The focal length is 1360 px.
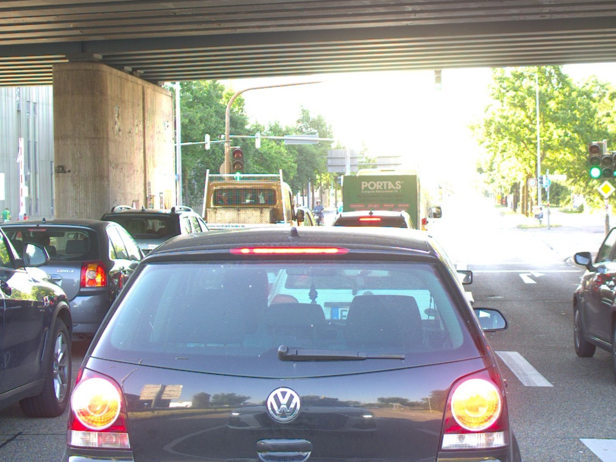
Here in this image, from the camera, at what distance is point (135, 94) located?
3228 cm

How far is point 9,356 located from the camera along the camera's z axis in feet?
27.8

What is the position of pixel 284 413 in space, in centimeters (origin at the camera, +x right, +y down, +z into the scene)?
(-7, 57, 433)

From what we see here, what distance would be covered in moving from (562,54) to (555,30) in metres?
4.91

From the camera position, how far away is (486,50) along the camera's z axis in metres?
31.6

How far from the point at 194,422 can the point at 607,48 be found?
29010 mm

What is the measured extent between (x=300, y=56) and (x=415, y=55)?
280 centimetres

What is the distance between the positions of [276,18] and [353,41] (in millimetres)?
4051

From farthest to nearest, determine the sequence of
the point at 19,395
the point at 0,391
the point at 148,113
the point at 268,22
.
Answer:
the point at 148,113 → the point at 268,22 → the point at 19,395 → the point at 0,391

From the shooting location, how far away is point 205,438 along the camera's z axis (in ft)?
14.6

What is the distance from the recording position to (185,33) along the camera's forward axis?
90.5ft

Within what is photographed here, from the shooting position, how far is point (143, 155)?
3306 cm

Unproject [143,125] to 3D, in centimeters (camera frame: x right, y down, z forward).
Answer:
(-398, -255, 3314)

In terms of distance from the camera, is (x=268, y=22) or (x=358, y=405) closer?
(x=358, y=405)

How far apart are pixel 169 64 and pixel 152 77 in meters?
0.73

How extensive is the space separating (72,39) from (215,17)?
4322 millimetres

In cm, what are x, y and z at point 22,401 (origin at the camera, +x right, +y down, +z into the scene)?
(-187, 111, 896)

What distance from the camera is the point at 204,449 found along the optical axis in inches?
172

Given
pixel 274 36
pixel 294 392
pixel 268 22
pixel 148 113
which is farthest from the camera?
pixel 148 113

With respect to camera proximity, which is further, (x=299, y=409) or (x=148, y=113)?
(x=148, y=113)

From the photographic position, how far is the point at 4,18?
24.8 m

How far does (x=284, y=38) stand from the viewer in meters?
30.0

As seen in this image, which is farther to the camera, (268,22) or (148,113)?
(148,113)
